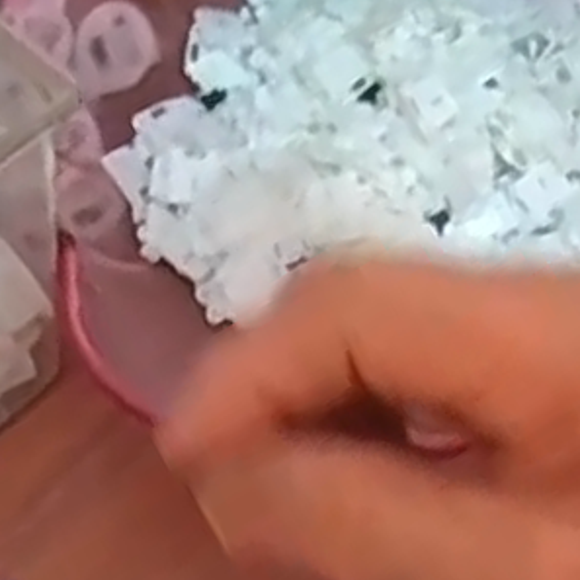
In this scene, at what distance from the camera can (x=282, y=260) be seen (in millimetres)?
410

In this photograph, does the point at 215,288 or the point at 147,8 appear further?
the point at 147,8

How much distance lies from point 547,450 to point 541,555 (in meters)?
0.016

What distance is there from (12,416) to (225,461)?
0.207 metres

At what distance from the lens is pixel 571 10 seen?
1.489 feet

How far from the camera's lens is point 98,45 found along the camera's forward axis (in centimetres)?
46.9

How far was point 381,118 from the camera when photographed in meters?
0.424

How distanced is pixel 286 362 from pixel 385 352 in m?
0.016

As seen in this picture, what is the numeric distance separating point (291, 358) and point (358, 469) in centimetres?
2.4

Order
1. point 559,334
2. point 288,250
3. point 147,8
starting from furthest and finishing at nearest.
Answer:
1. point 147,8
2. point 288,250
3. point 559,334

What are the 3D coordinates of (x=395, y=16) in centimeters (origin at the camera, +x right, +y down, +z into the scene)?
(3.7, -9.7, 44.0)

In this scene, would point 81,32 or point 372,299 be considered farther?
point 81,32

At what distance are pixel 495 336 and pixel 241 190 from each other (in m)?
0.239

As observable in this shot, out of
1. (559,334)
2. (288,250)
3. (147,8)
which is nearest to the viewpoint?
(559,334)

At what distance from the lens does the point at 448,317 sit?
0.627 feet

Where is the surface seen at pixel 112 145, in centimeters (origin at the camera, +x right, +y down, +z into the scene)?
(-6.3, -5.2, 44.9)

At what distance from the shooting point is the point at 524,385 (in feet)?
0.623

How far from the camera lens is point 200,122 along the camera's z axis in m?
0.448

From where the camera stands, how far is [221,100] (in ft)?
1.474

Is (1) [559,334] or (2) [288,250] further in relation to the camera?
(2) [288,250]

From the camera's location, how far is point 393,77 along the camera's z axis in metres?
0.430

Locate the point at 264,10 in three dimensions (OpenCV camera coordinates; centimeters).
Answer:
(-1.0, -10.5, 47.0)
